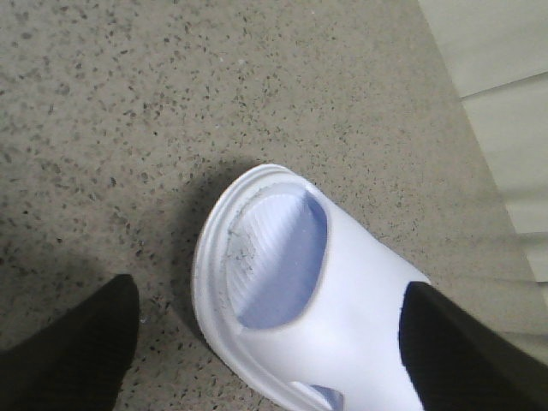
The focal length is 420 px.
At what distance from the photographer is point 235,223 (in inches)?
6.39

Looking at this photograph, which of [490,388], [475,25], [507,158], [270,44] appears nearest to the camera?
[490,388]

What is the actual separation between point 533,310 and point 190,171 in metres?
0.656

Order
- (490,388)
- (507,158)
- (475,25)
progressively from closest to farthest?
(490,388) → (475,25) → (507,158)

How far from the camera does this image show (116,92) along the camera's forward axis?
0.163 meters

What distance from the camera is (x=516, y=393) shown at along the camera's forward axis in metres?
0.068

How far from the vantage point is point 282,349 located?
0.163 metres

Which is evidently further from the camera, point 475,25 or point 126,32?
point 475,25

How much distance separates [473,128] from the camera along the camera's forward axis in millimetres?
515

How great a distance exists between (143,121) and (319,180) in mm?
121

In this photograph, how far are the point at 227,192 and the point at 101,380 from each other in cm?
9.1

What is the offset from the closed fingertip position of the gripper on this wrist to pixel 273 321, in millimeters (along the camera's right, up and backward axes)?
(0, -19, -49)

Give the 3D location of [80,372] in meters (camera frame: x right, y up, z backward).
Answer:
(-0.034, -0.032, -0.074)

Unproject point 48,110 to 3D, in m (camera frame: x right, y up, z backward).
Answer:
(-0.076, 0.026, -0.143)

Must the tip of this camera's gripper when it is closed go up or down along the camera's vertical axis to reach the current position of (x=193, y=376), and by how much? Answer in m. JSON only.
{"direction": "down", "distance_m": 0.044}

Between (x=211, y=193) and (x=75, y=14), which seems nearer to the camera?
(x=75, y=14)

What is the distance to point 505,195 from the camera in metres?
0.589

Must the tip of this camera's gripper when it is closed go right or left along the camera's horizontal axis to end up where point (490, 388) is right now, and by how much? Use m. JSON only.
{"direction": "right", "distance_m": 0.037}

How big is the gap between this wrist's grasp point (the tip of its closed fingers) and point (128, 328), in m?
0.038

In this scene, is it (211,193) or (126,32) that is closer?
(126,32)

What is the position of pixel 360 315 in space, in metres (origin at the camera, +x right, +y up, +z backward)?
(0.037, -0.055, -0.184)

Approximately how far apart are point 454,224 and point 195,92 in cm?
33.0

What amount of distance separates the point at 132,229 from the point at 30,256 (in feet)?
0.117

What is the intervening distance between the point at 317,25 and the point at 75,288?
0.216m

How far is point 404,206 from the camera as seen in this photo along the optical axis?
1.130ft

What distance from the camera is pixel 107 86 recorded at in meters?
0.160

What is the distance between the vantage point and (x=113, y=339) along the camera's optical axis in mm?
88
